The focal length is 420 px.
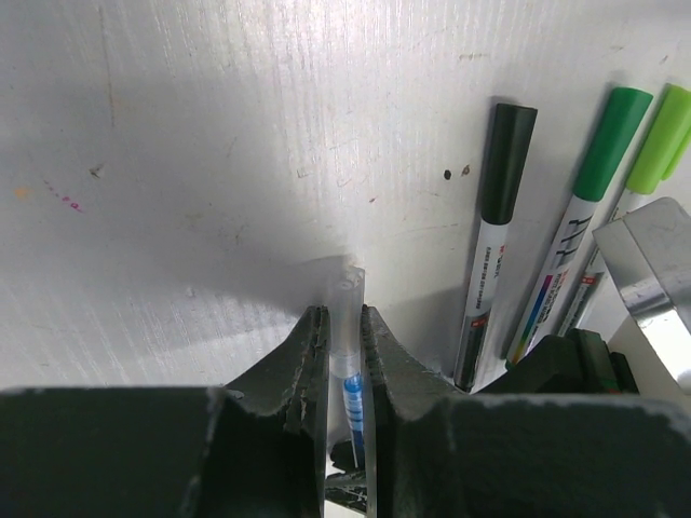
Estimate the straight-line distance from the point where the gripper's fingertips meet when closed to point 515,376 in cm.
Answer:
7.2

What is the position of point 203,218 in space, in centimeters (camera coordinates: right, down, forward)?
(-3.9, -1.2, 11.7)

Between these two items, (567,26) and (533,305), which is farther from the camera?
(533,305)

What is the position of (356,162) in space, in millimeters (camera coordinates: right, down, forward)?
(3, -30, 126)

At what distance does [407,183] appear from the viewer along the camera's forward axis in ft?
0.451

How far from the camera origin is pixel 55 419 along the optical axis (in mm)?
32

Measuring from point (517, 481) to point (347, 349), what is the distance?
0.414 ft

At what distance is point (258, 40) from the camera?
3.86 inches

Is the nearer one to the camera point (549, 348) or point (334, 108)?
point (334, 108)

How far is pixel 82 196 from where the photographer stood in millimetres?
102

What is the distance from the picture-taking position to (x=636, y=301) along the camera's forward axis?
0.106m

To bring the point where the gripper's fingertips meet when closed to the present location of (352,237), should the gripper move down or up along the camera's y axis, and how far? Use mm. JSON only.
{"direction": "up", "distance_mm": 26}

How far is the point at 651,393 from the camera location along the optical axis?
13.1cm

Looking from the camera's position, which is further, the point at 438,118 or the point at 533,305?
the point at 533,305

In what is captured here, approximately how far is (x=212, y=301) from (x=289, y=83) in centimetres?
6.9

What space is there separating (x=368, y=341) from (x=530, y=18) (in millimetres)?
104

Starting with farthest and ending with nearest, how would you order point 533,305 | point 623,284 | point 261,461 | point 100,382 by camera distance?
point 533,305, point 100,382, point 623,284, point 261,461

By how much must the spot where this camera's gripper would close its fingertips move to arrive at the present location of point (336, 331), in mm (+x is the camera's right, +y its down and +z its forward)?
(-4, 7, 3)

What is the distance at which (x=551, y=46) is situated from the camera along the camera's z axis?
0.426ft

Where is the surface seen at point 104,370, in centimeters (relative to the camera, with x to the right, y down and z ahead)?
(-7.6, 3.4, 13.1)

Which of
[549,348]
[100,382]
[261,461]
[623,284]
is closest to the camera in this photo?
[261,461]

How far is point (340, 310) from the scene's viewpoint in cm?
14.8

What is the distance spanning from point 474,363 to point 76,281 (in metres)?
0.163

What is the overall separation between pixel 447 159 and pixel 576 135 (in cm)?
5.6

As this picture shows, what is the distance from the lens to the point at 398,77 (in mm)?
116

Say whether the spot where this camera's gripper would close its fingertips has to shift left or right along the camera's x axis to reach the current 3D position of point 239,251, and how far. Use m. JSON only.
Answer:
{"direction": "left", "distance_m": 0.032}

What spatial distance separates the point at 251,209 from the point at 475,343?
0.391 ft
